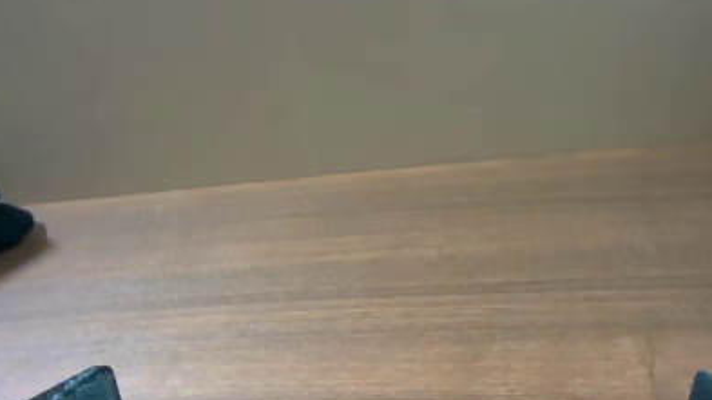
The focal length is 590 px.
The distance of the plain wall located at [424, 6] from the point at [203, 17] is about 22cm.
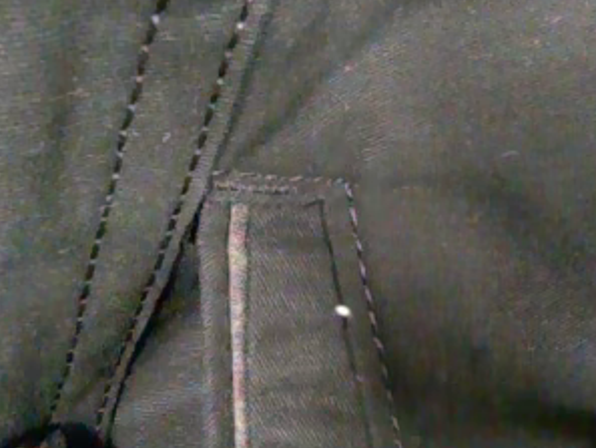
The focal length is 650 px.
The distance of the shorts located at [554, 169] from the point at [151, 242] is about 6cm.
